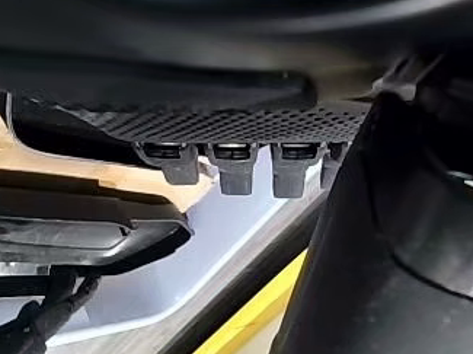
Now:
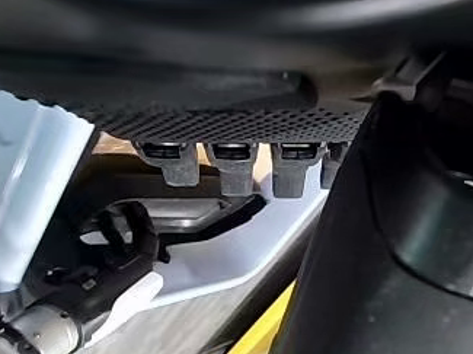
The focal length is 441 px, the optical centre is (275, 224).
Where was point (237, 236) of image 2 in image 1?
[156, 272]
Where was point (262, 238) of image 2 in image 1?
[184, 273]
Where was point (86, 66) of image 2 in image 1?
on the gripper
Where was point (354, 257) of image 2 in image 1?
on the gripper
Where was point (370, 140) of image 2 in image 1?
on the gripper
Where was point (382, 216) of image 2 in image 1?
on the gripper
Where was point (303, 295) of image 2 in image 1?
on the gripper
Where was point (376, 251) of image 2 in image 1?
on the gripper
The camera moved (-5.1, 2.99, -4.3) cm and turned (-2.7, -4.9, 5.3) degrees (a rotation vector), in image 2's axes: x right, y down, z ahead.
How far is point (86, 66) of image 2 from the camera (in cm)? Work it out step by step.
Same point in image 1: it moves with the camera, so can't triangulate
Depth ~ 6.3 cm
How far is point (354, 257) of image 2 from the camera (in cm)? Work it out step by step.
Same point in image 1: it moves with the camera, so can't triangulate
Depth ~ 7.0 cm
